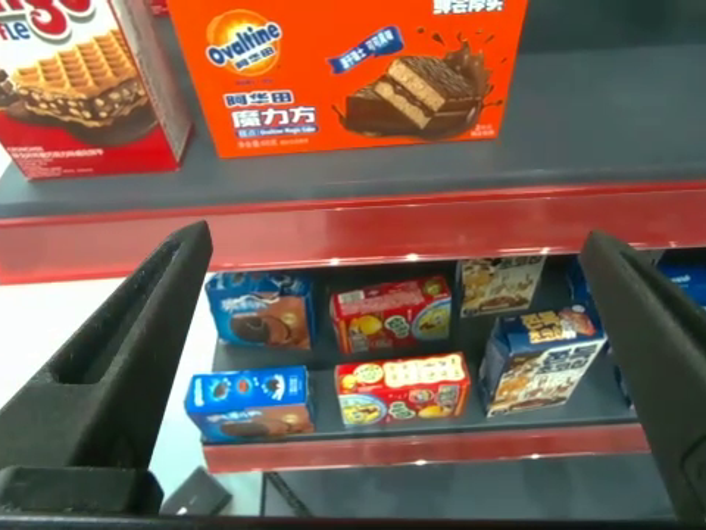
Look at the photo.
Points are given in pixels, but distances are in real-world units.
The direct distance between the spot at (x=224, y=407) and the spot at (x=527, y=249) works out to 37.1 cm.
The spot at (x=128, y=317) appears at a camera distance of 9.6 cm.
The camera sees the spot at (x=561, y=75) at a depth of 31.6 cm.
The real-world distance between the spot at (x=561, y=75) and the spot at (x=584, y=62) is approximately 2.5 cm.
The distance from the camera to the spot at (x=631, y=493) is 84.5 cm.
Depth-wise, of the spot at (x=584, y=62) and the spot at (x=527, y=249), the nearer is the spot at (x=527, y=249).
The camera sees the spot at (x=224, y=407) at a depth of 50.9 cm.
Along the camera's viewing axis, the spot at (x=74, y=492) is 6.5 cm out.
